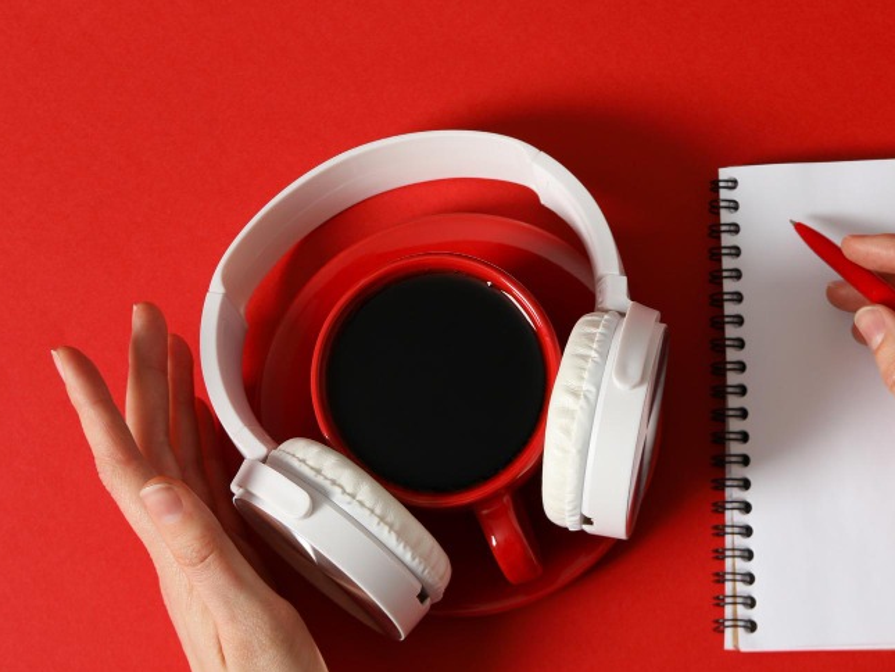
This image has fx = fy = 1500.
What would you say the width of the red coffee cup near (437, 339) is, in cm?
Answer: 9 cm
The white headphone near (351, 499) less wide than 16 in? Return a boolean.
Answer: true
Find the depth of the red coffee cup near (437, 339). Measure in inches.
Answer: 22 in
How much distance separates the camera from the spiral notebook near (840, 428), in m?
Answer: 0.60 m
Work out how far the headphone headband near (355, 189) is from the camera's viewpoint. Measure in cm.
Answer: 60 cm
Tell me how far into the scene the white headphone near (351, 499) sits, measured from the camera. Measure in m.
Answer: 0.53 m
